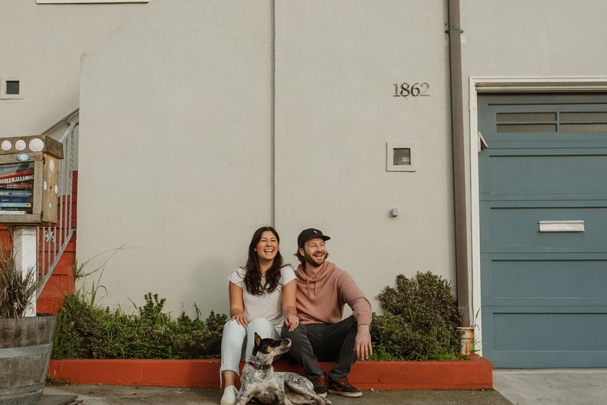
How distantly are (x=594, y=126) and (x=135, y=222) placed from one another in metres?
4.34

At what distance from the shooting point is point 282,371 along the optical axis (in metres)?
5.20

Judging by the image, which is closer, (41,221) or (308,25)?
(41,221)

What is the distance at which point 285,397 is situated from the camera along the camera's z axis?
4712mm

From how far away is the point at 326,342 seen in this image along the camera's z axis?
5.26 metres

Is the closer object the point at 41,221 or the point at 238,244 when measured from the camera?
the point at 41,221

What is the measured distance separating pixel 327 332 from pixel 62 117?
182 inches

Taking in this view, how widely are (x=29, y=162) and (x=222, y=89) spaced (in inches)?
86.6

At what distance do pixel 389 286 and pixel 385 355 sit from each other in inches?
28.2

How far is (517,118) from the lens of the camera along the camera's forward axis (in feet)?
21.3

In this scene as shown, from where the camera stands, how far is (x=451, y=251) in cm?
612

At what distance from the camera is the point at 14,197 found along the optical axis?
4624mm

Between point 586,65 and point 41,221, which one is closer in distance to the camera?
point 41,221

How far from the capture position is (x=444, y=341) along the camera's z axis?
5689 mm

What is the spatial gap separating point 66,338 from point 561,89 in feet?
16.2

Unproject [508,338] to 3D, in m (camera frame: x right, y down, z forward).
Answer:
(1.86, 1.23, 6.29)

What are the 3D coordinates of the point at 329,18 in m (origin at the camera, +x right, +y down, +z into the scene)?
(0.24, -1.69, 6.33)

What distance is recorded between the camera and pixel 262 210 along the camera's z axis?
623 centimetres

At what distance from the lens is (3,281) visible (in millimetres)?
4552

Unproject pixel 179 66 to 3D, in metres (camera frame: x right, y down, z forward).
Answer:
(-1.16, -1.27, 6.38)

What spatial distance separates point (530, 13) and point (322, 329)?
347 cm
